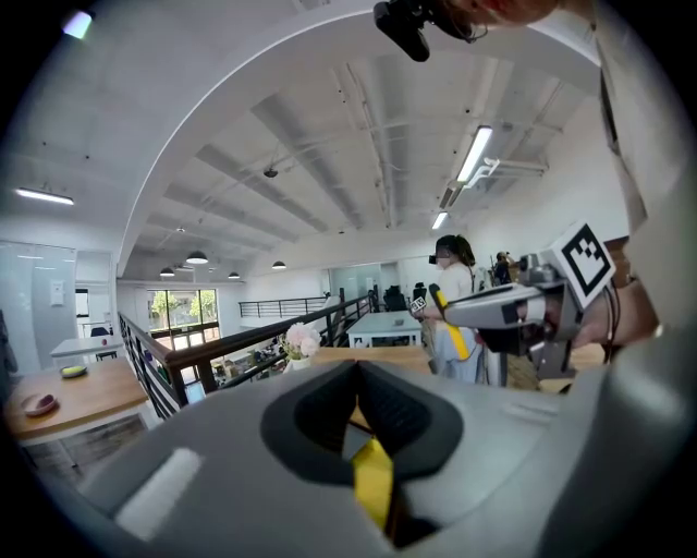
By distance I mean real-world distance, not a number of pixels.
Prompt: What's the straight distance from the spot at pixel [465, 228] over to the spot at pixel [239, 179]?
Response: 6.99m

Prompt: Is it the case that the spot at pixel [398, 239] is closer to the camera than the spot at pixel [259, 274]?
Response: yes

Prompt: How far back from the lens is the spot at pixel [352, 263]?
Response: 6.07m

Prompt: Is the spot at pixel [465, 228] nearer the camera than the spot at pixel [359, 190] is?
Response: no

